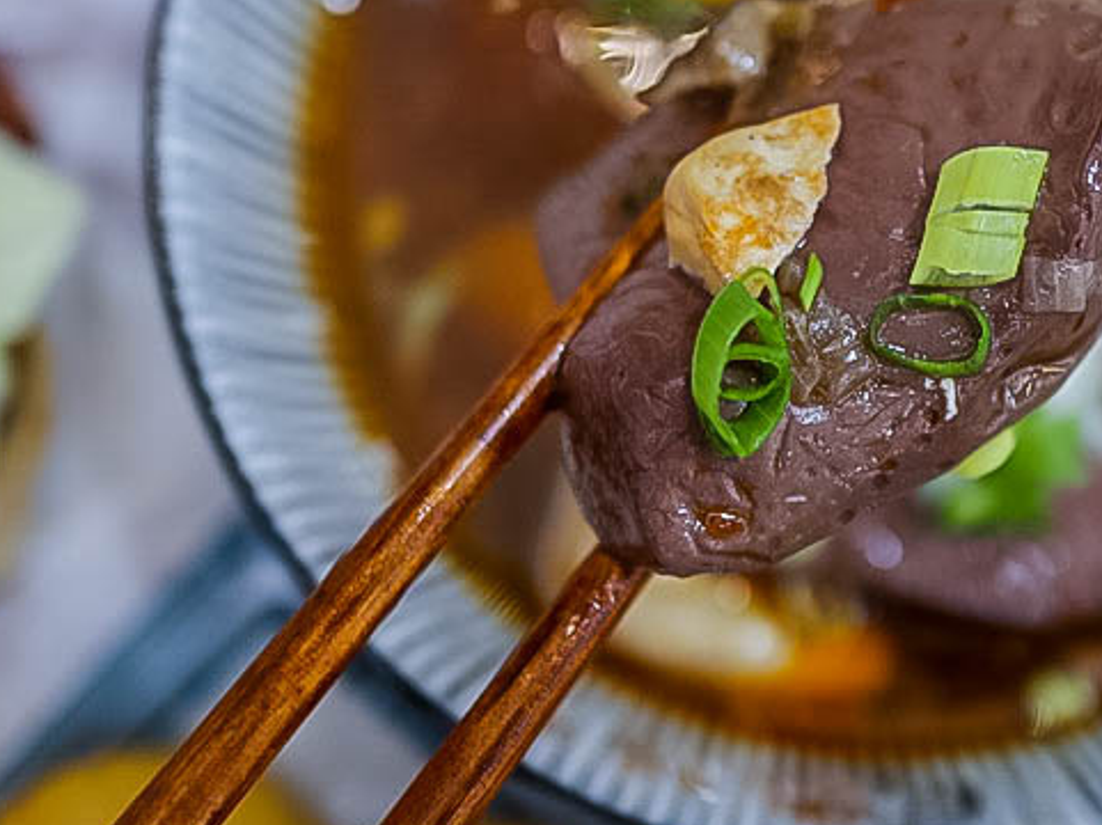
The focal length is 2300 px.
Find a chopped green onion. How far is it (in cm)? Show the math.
Location: (748, 347)
Endpoints: (736, 457), (745, 273)
Size in the image = sqrt((745 - 736)^2 + (457 - 273)^2) = 184 px
Real size ≈ 1.4 cm
Distance from the camera = focal length * real size / size in the image = 2300 * 1.4 / 184 = 17.5 cm
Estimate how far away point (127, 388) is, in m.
0.261
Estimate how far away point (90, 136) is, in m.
0.267
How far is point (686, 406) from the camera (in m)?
0.175
